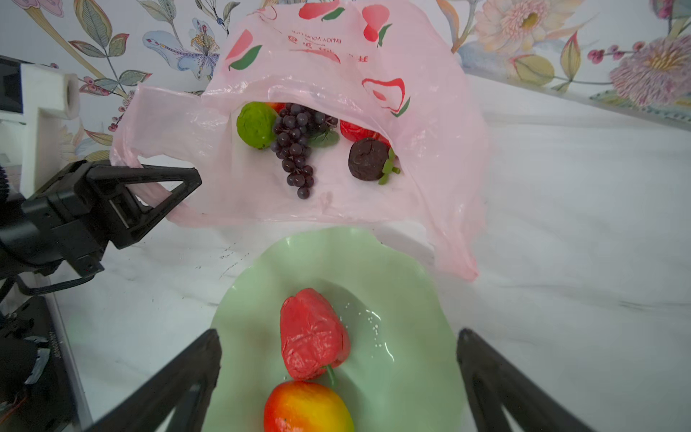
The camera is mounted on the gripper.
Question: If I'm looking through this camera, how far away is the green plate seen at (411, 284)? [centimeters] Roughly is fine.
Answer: 23

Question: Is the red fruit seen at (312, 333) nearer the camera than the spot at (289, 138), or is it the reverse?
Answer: red fruit seen at (312, 333)

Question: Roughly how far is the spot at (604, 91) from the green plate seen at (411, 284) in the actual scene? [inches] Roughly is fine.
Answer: 18

